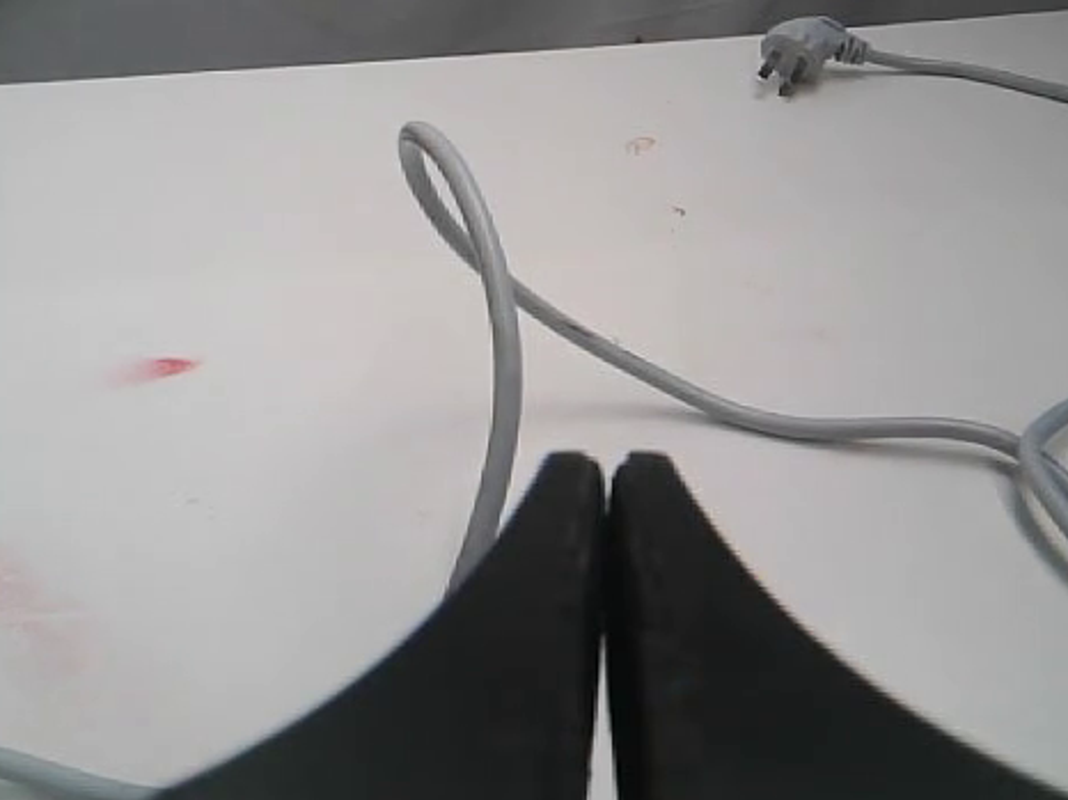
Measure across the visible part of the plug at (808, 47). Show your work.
Real size ≈ 5.4 cm
Edges: (759, 70), (849, 30)
Size in the image = √((849 − 759)² + (70 − 30)²) = 98 px
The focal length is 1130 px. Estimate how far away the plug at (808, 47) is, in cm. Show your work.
Distance = focal length × real size / size in the image = 1130 × 5.4 / 98 = 62.3 cm
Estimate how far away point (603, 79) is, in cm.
64.4
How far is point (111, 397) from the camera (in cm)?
42.9
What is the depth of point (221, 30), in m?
0.960
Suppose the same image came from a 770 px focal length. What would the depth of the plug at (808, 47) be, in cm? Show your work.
Distance = focal length × real size / size in the image = 770 × 5.4 / 98 = 42.4 cm
